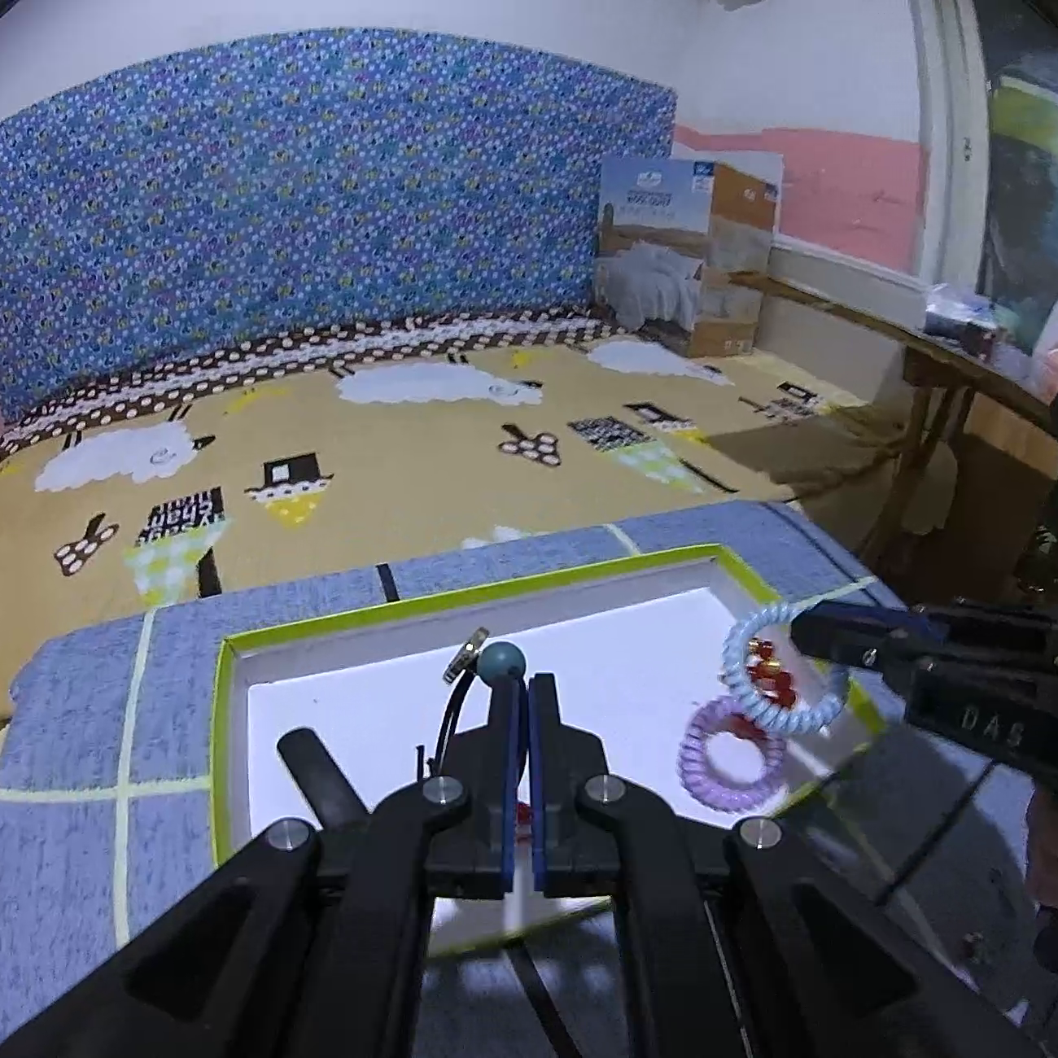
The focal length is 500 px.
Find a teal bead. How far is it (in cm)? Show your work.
Pixel: (502, 659)
Endpoints: (476, 667), (524, 656)
Span in the image = √((524 − 476)² + (667 − 656)²) = 49 px
Real span ≈ 1.3 cm
Depth = focal length × real span / span in the image = 500 × 1.3 / 49 = 13.3 cm
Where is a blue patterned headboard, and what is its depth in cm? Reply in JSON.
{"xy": [244, 189], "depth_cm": 76.1}
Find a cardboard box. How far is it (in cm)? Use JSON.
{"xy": [679, 222], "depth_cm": 95.3}
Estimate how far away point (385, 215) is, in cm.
96.0
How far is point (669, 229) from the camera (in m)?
0.984
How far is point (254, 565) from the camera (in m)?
0.394
